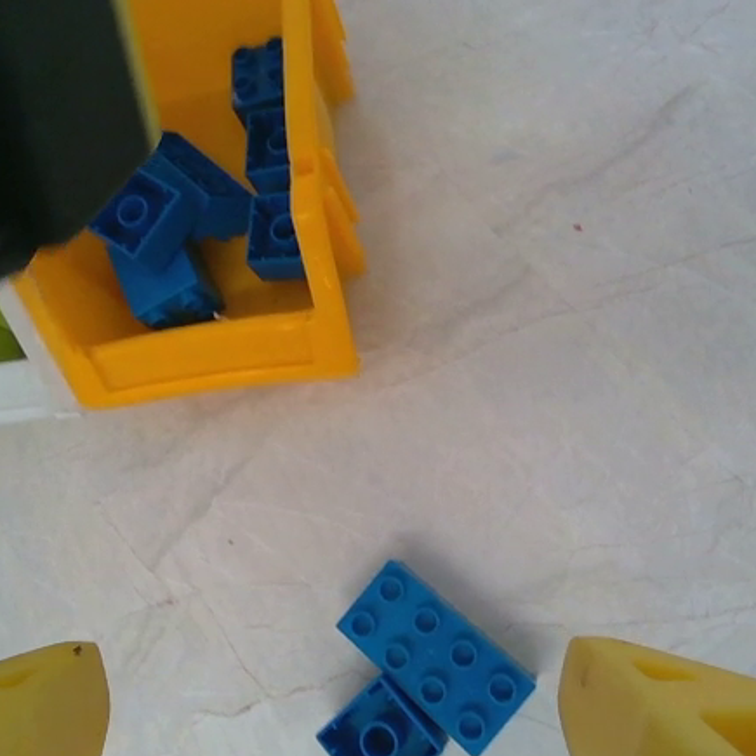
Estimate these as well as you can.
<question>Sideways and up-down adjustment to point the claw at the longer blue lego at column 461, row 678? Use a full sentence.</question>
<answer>To face the longer blue lego at column 461, row 678 head-on, the hand should translate 45 millimeters right and 106 millimeters down.</answer>
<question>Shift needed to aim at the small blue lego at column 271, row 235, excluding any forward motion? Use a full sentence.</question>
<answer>To line the gripper up with the small blue lego at column 271, row 235, it should move 22 millimeters left and 16 millimeters up.</answer>
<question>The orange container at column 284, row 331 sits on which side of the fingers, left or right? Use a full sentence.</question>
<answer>In the photo, the orange container at column 284, row 331 is found to the left of the gripper.</answer>
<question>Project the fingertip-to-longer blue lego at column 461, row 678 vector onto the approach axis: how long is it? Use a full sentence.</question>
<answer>Measured along the approach axis, the fingertips are short of the longer blue lego at column 461, row 678 by 99 millimeters.</answer>
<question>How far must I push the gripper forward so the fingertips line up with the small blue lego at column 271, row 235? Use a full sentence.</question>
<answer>Along where the gripper points, the separation between its tips and the small blue lego at column 271, row 235 is 217 millimeters.</answer>
